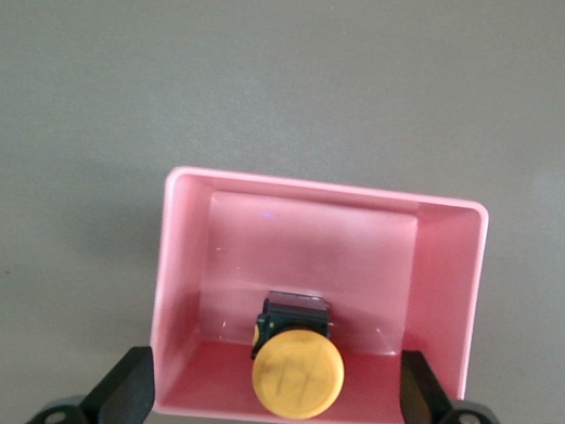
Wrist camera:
range to the spot at [205, 334] = 25 centimetres
camera range to the pink bin at [317, 191] = 20 centimetres
3D dist the pink bin at [317, 191] to the yellow button at [297, 377] = 8 centimetres
the spot at [254, 292]–the spot at [205, 334] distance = 4 centimetres
the yellow button at [297, 377] depth estimate = 17 centimetres
the spot at [396, 66] camera depth = 25 centimetres
